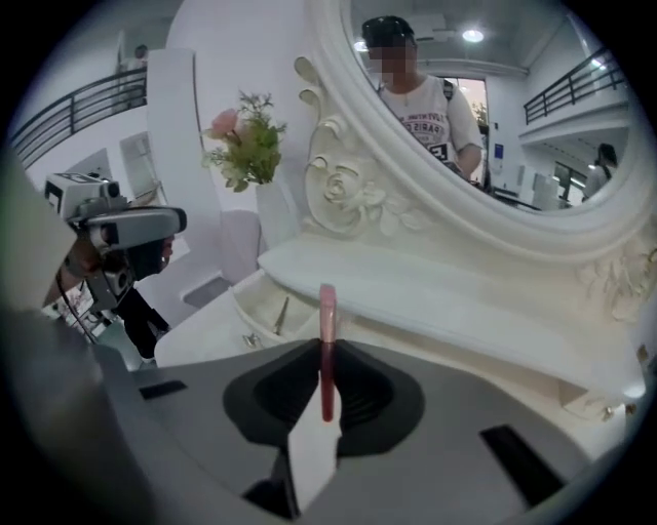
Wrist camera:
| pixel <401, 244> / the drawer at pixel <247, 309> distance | 27.2 cm |
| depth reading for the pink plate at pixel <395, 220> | no pink plate in this image |
